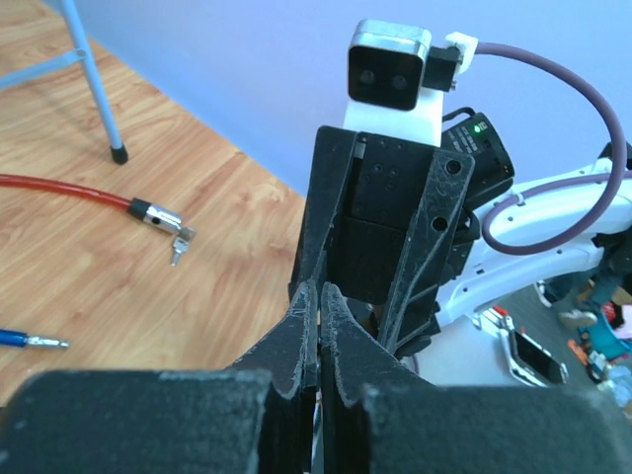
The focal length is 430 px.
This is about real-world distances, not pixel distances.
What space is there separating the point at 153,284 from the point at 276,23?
448mm

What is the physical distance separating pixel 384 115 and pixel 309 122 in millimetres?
506

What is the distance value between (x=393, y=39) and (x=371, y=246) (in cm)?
11.3

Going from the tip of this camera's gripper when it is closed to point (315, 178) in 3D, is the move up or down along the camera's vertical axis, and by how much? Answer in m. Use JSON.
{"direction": "up", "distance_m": 0.051}

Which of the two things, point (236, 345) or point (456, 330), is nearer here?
point (236, 345)

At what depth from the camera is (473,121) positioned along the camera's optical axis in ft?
1.013

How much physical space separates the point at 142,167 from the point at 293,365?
56.3cm

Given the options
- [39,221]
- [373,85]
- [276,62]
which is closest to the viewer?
[373,85]

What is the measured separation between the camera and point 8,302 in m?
0.379

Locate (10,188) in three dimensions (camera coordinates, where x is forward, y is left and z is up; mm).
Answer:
(449, 320, 51)

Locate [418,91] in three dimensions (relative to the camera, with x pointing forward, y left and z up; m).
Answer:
(0.241, -0.058, 0.082)

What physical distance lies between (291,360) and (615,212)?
419 mm

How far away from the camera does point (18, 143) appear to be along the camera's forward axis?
19.20 inches

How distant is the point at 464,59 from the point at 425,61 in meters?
0.032

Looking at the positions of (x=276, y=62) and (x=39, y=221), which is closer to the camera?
(x=39, y=221)

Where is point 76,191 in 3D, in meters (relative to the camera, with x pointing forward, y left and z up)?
(0.484, 0.270, 0.052)

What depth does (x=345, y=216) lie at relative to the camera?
254 millimetres

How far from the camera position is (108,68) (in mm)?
667

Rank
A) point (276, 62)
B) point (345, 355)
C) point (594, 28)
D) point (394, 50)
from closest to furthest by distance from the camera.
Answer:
point (345, 355) → point (394, 50) → point (594, 28) → point (276, 62)

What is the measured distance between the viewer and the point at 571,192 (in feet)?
1.283

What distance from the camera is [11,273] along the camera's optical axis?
0.397 meters

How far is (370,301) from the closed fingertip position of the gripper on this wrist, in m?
0.117

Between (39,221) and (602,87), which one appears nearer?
(39,221)

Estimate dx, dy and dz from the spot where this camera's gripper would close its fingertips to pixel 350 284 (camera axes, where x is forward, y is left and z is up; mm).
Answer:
(111, -20, -10)

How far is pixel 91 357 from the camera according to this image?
390mm

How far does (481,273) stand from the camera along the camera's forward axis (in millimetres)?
472

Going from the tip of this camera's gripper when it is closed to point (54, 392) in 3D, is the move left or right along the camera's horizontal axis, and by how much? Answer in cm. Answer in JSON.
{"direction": "left", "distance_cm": 2.2}
